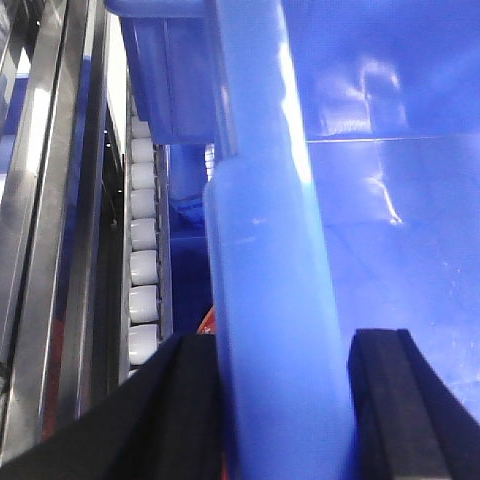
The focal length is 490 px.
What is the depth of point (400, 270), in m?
0.293
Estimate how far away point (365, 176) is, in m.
0.315
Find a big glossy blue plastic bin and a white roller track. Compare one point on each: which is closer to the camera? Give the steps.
Big glossy blue plastic bin: pixel (472, 301), depth ≈ 29.1 cm
White roller track: pixel (144, 270), depth ≈ 44.0 cm
Depths: 29.1 < 44.0
Closer: big glossy blue plastic bin
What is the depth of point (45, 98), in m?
0.516
